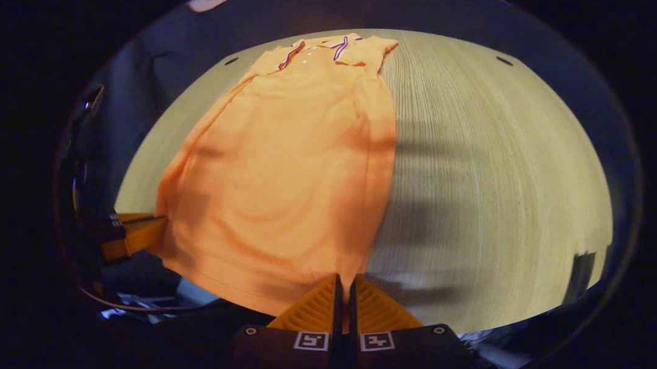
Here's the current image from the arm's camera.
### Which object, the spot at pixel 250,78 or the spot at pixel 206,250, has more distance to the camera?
The spot at pixel 250,78.

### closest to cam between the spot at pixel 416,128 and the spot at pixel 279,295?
The spot at pixel 279,295.

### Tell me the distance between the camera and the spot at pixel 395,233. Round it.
14 cm.

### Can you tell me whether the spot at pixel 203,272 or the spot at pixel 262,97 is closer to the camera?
The spot at pixel 203,272.

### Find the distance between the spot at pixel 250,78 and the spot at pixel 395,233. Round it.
37 cm.

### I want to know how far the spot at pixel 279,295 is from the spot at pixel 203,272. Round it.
9 cm.

